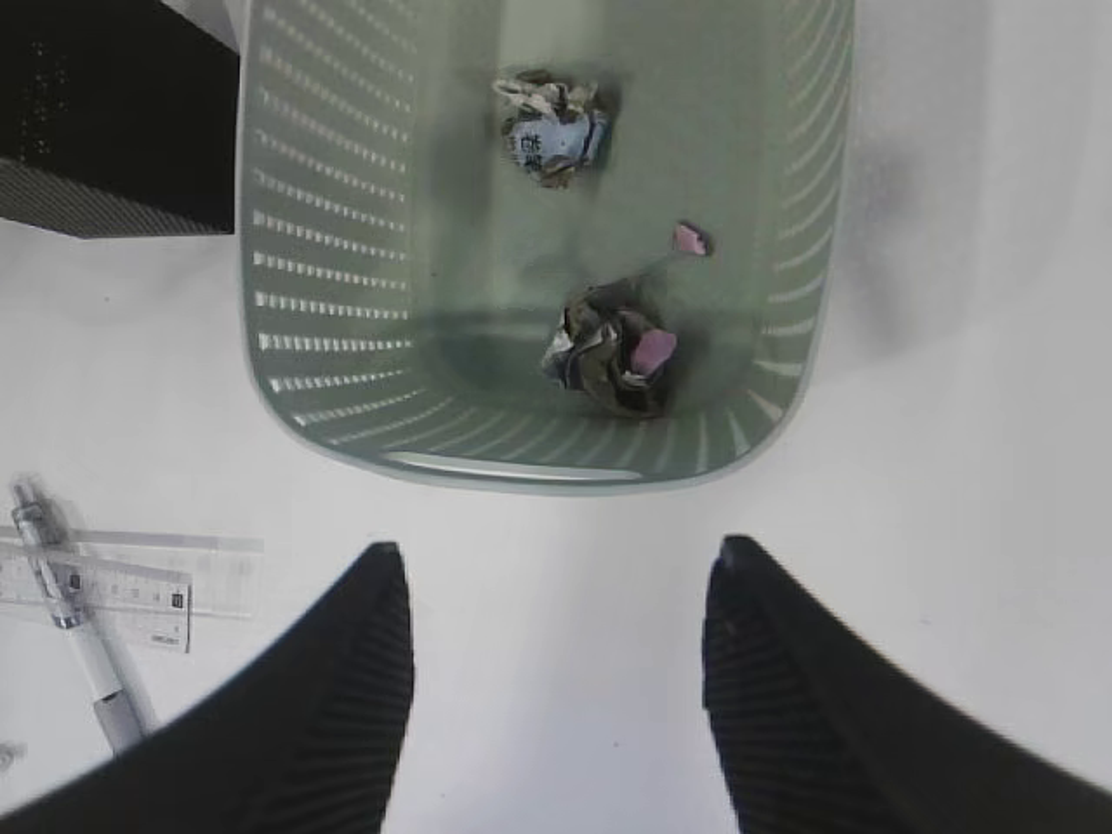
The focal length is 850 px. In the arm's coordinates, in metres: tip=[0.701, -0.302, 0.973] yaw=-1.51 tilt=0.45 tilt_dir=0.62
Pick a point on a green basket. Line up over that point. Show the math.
Green basket: at (410, 268)
Spot straight below the gripper: (635, 470)
Error right in the picture ~ -0.093 m
Error up in the picture ~ 0.059 m
Picture right, in the arm's axes = (cos(yaw), sin(yaw)) = (cos(-1.51), sin(-1.51)) = (0.061, -0.998)
Picture up, in the arm's axes = (-sin(yaw), cos(yaw)) = (0.998, 0.061)
Move = error right * picture right + error up * picture up = -0.093 * (0.061, -0.998) + 0.059 * (0.998, 0.061) = (0.053, 0.096) m
Goal = tip + move = (0.701, -0.302) + (0.053, 0.096) = (0.754, -0.206) m
Distance to move = sqrt(0.053**2 + 0.096**2) = 0.110 m
Lined up to begin with (within 0.02 m)? 0.110 >= 0.02, so no
